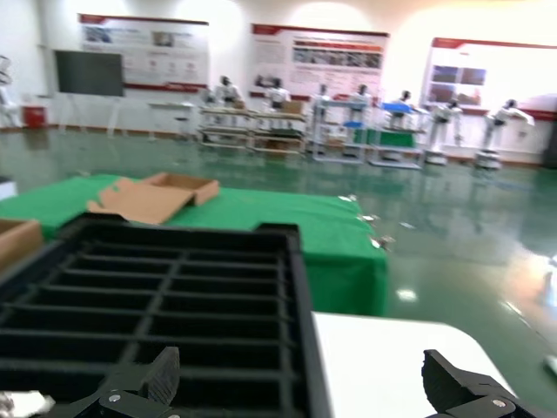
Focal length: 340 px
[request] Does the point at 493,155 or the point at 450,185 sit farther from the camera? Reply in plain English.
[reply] The point at 493,155 sits farther back.
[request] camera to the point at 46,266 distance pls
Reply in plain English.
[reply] I'd say 0.41 m.
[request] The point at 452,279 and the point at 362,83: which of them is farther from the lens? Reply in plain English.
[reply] My answer is the point at 362,83.
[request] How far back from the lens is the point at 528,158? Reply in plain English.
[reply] 6.26 m from the camera.
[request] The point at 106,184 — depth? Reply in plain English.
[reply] It's roughly 1.35 m from the lens.
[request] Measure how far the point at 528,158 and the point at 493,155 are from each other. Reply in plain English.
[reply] Roughly 0.91 m in a straight line.
